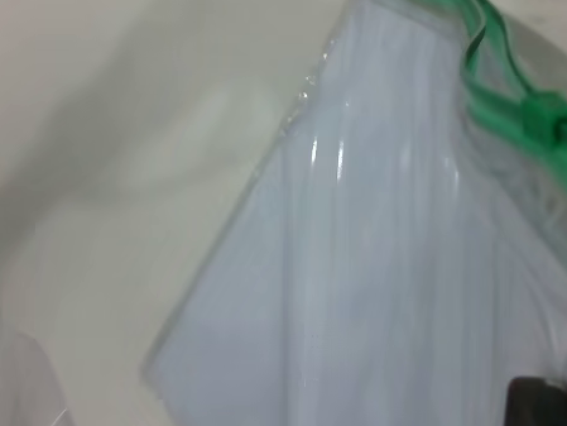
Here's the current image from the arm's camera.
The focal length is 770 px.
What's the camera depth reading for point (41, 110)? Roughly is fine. 54 cm
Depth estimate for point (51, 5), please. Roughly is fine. 55 cm
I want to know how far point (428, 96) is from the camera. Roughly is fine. 31 cm
